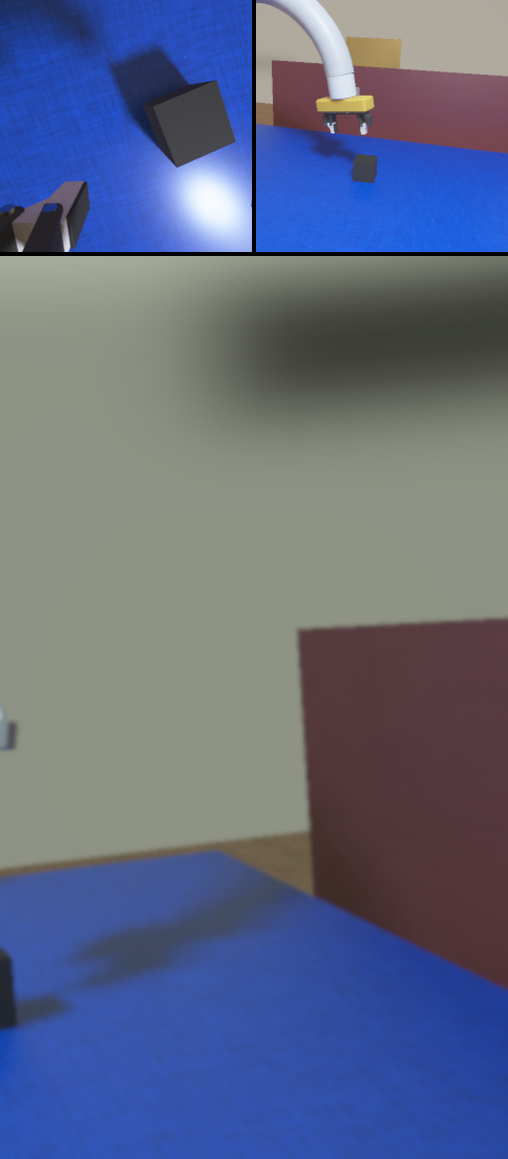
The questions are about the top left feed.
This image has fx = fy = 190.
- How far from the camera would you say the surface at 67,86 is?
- 190 millimetres
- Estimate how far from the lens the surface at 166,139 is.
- 150 millimetres
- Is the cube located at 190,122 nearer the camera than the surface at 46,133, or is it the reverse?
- the cube located at 190,122
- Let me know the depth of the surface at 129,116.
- 199 millimetres
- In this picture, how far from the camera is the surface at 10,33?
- 181 millimetres
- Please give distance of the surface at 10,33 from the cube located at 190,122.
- 176 millimetres
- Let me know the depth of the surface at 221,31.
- 193 millimetres
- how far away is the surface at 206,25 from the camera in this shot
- 191 millimetres
